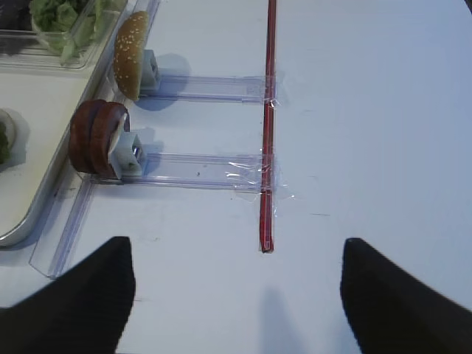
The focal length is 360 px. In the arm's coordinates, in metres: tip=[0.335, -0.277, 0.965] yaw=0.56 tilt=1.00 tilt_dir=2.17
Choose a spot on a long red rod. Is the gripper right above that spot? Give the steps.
Long red rod: pixel (267, 125)
Where the gripper would land: (249, 351)
Error right in the picture: about 0.023 m
Error up in the picture: about 0.211 m
Picture right, in the arm's axes = (cos(yaw), sin(yaw)) = (cos(0.56), sin(0.56)) = (0.847, 0.531)
Picture up, in the arm's axes = (-sin(yaw), cos(yaw)) = (-0.531, 0.847)
Move = error right * picture right + error up * picture up = 0.023 * (0.847, 0.531) + 0.211 * (-0.531, 0.847) = (-0.093, 0.191) m
New position = tip + move = (0.335, -0.277) + (-0.093, 0.191) = (0.242, -0.086) m
Distance to move = sqrt((-0.093)^2 + 0.191^2) = 0.212 m
Lined up (within 0.02 m)? 0.212 >= 0.02, so no
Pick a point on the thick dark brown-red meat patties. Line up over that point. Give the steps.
Thick dark brown-red meat patties: pixel (100, 138)
Where the gripper would land: (249, 351)
Error right in the picture: about -0.117 m
Error up in the picture: about 0.147 m
Picture right, in the arm's axes = (cos(yaw), sin(yaw)) = (cos(0.56), sin(0.56)) = (0.847, 0.531)
Picture up, in the arm's axes = (-sin(yaw), cos(yaw)) = (-0.531, 0.847)
Move = error right * picture right + error up * picture up = -0.117 * (0.847, 0.531) + 0.147 * (-0.531, 0.847) = (-0.177, 0.062) m
New position = tip + move = (0.335, -0.277) + (-0.177, 0.062) = (0.158, -0.215) m
Distance to move = sqrt((-0.177)^2 + 0.062^2) = 0.188 m
Lined up before the move (within 0.02 m)? 0.188 >= 0.02, so no
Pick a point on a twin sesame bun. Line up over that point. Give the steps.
Twin sesame bun: pixel (129, 53)
Where the gripper would land: (249, 351)
Error right in the picture: about -0.103 m
Error up in the picture: about 0.232 m
Picture right, in the arm's axes = (cos(yaw), sin(yaw)) = (cos(0.56), sin(0.56)) = (0.847, 0.531)
Picture up, in the arm's axes = (-sin(yaw), cos(yaw)) = (-0.531, 0.847)
Move = error right * picture right + error up * picture up = -0.103 * (0.847, 0.531) + 0.232 * (-0.531, 0.847) = (-0.210, 0.142) m
New position = tip + move = (0.335, -0.277) + (-0.210, 0.142) = (0.125, -0.135) m
Distance to move = sqrt((-0.210)^2 + 0.142^2) = 0.254 m
Lined up before the move (within 0.02 m)? 0.254 >= 0.02, so no
